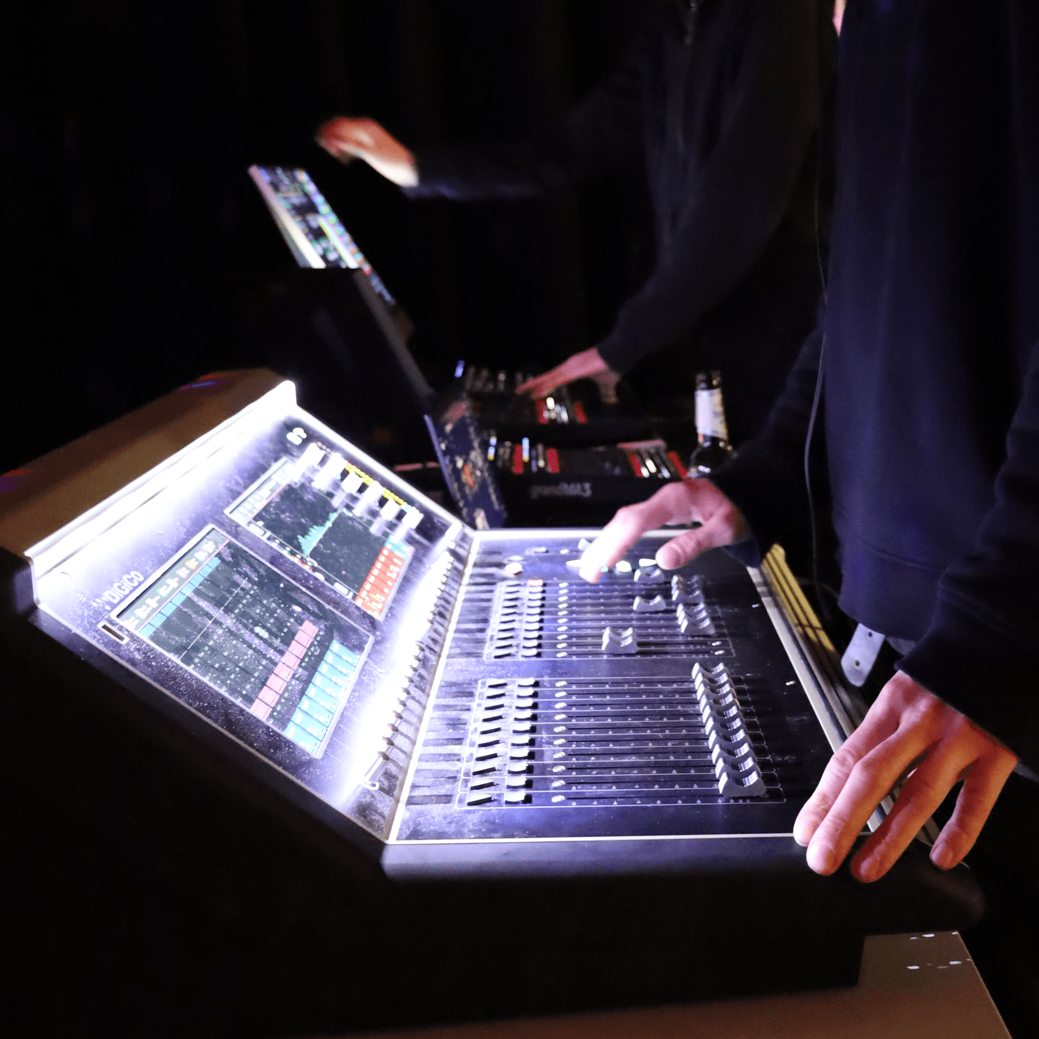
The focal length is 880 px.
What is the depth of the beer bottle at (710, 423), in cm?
177.3
